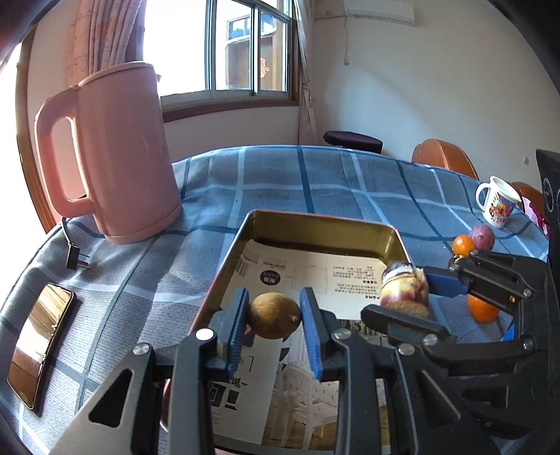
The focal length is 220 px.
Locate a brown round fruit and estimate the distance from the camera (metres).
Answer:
(275,316), 0.100 metres

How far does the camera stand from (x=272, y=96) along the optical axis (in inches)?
66.31

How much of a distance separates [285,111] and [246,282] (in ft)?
6.912

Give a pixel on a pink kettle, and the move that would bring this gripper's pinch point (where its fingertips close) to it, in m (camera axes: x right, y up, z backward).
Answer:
[116, 154], offset (-0.184, 0.134, -0.055)

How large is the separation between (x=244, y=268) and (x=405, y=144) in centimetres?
253.5

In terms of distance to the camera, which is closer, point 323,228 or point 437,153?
point 323,228

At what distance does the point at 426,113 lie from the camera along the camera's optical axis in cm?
156.6

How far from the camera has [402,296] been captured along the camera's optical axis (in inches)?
3.97

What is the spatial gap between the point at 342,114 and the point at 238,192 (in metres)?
2.397

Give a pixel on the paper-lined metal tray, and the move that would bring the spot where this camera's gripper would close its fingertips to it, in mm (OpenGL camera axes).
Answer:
[322, 224], offset (48, 50, -77)

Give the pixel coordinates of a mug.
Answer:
(499, 201)

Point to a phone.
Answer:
[39,343]

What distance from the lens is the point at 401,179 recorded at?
0.348 metres

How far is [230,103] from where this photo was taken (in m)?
1.204

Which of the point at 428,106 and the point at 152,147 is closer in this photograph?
the point at 152,147

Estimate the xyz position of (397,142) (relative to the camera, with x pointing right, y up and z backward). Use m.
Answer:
(1.405, 1.093, -1.947)

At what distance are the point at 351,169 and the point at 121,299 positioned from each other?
1.263 feet

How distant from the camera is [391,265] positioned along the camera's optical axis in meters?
0.123

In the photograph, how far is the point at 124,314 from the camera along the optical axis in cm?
14.8

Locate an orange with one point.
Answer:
(483, 310)

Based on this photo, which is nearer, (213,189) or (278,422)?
(278,422)

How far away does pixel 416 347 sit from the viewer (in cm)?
6.2

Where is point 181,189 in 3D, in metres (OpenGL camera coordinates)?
(-0.160, 0.087, -0.340)
